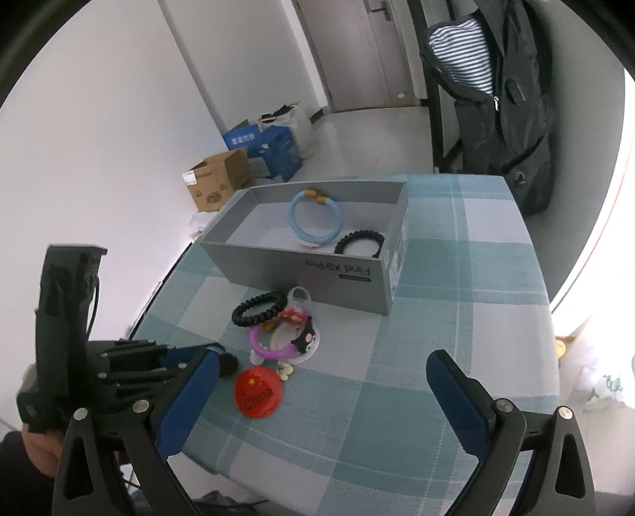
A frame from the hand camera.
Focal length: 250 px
[request] Camera-to-grey box near column 301, row 277 range?
a) 12 in
b) 8 in
c) 5 in
d) 3 in
[reply] b
[request] I need to know: is the round table near column 460, row 322 over 4 in from the camera?
a) No
b) Yes
[reply] b
[request] Looking at this photo, what's the depth of the black cartoon charm near column 305, row 340?
a) 7 in
b) 3 in
c) 14 in
[reply] a
[request] Determine whether the red China badge near column 258, row 393 is located at a distance greater than 5 in from the camera.
a) Yes
b) No
[reply] a
